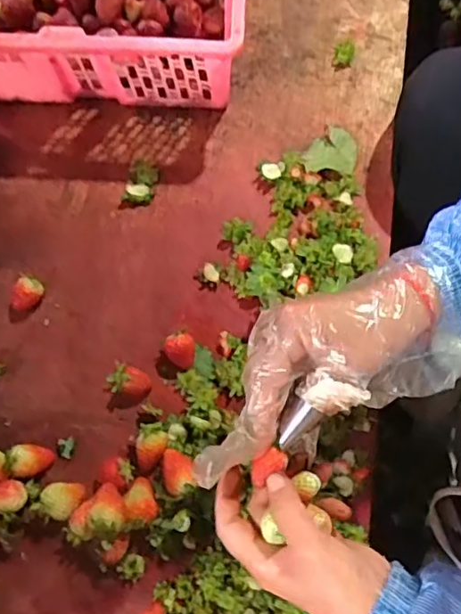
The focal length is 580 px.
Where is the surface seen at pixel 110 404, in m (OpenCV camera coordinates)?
(-0.096, 0.081, 0.473)

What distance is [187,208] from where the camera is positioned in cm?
52.9

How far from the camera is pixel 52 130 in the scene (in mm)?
571

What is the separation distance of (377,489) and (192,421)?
0.282 meters

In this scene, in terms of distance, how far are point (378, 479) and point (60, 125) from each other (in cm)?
48.2

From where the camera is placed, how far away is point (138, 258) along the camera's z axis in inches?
20.45

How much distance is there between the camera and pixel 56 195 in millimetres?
547

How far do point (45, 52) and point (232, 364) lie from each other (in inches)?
11.34

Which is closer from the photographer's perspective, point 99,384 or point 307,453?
point 307,453

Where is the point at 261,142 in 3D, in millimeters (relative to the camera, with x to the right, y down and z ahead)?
(31, -146, 549)

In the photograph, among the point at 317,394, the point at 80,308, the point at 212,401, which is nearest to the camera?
the point at 317,394

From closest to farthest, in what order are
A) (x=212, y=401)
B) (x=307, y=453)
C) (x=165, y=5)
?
(x=307, y=453) → (x=212, y=401) → (x=165, y=5)

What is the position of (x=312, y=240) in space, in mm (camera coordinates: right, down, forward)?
(71, -55, 500)

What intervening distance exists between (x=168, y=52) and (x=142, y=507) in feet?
1.149

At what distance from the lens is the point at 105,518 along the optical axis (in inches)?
15.80

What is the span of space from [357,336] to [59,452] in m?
0.264

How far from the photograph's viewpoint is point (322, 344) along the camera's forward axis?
32.9 centimetres

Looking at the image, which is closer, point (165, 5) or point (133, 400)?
point (133, 400)

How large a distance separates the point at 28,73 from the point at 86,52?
2.60 inches

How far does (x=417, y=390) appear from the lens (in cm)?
35.0

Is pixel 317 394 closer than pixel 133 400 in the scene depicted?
Yes

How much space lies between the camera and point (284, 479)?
34.3 cm

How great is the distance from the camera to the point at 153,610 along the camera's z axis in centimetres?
40.3
